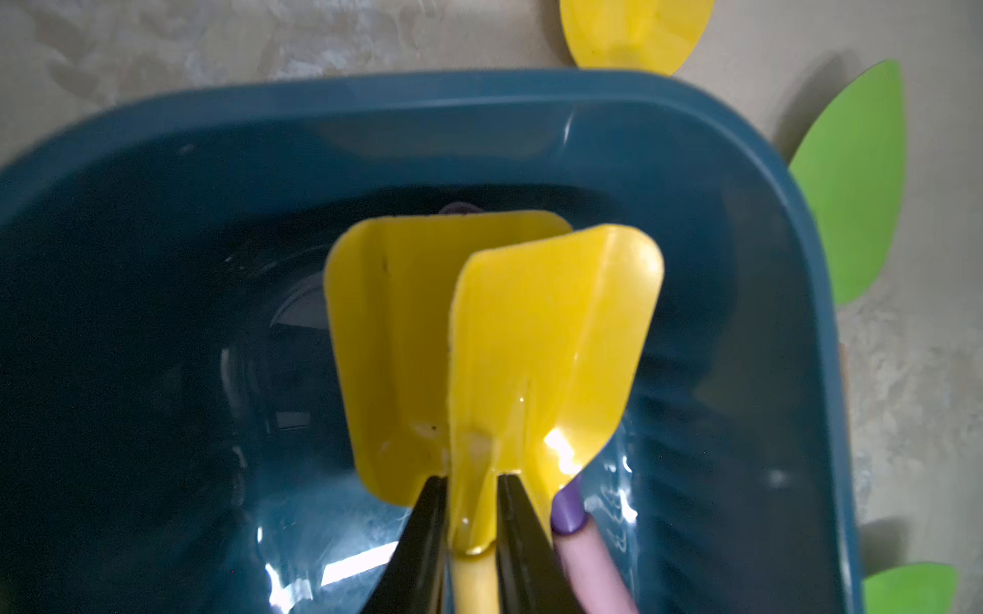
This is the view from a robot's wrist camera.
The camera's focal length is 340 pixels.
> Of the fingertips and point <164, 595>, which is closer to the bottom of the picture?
Point <164, 595>.
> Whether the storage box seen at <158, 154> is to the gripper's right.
No.
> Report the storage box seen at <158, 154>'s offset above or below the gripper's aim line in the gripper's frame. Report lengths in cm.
8.3 up
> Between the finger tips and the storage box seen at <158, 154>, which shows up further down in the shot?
The finger tips.
